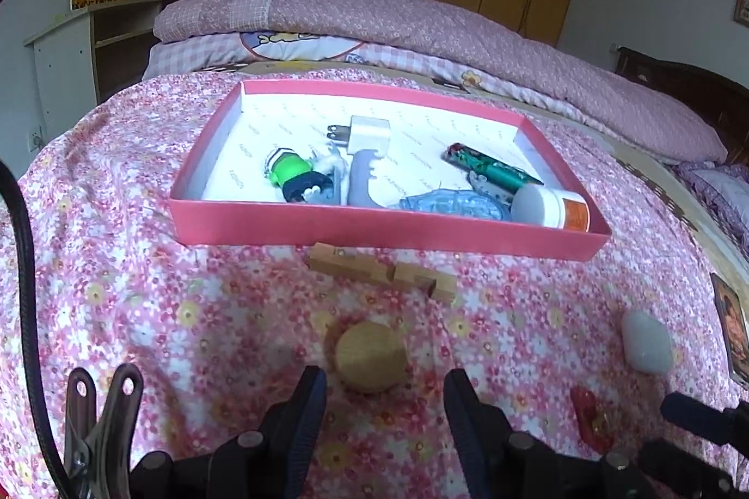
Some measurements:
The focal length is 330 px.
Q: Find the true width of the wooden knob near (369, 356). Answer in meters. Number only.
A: 0.03
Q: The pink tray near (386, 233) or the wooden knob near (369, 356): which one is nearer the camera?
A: wooden knob
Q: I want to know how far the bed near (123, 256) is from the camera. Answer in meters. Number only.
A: 0.15
